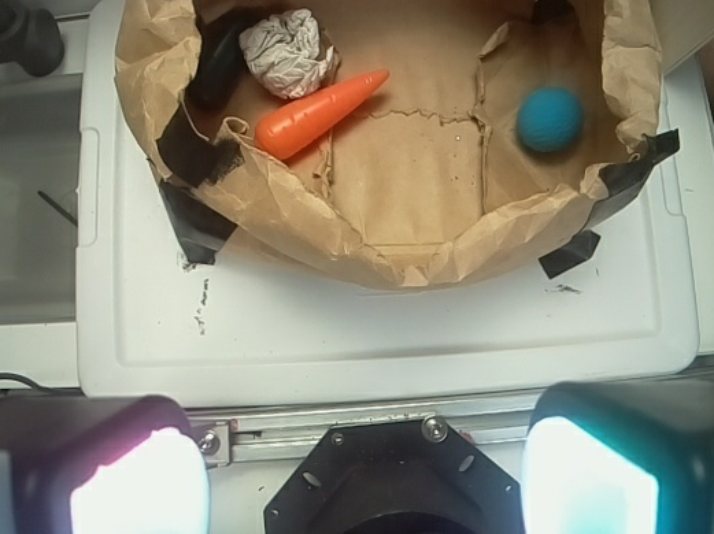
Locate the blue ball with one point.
(x=551, y=118)
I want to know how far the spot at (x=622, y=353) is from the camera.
11.6 inches
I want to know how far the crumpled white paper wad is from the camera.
11.0 inches
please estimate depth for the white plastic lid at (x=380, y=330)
11.6 inches
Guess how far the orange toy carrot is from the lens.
11.3 inches
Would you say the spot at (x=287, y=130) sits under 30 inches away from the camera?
yes
